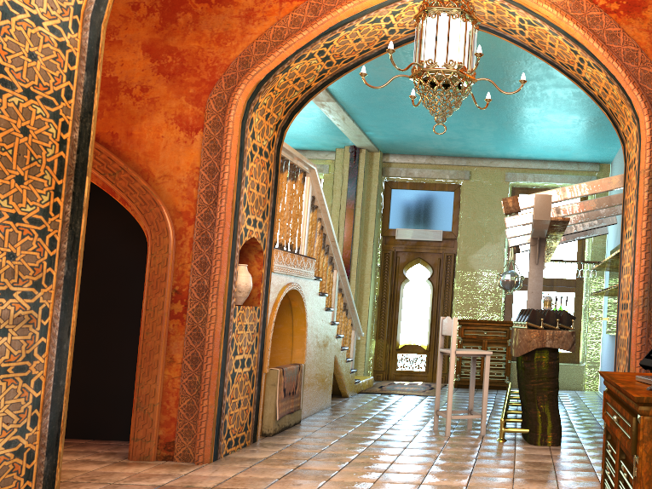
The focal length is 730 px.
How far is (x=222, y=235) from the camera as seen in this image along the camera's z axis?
6.76 m

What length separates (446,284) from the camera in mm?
14143

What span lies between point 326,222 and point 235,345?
326 cm

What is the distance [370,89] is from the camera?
1047 centimetres

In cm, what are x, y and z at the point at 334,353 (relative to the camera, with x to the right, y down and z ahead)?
(15, 153, 1054)

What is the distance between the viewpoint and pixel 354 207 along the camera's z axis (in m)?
14.0

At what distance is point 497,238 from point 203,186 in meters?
8.15

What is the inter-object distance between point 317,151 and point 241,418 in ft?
27.3

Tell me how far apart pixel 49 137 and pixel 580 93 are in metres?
7.04

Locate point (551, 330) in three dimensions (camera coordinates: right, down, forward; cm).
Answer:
(228, 89, 720)

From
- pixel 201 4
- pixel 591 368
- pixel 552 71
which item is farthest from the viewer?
pixel 591 368

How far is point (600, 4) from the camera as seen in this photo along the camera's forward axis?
20.3 feet

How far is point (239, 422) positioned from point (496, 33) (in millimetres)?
4603

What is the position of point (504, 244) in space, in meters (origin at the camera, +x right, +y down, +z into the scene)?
(3.38, 0.00, 13.79)

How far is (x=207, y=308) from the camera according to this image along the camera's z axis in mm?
6779

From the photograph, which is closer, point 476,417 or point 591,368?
point 476,417

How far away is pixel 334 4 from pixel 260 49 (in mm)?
764

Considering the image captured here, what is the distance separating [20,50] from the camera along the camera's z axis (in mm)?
4261

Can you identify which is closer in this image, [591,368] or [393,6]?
[393,6]

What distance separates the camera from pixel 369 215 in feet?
46.6

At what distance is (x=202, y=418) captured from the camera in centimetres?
662

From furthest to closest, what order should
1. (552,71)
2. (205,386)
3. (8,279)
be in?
(552,71)
(205,386)
(8,279)

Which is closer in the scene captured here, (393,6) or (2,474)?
(2,474)
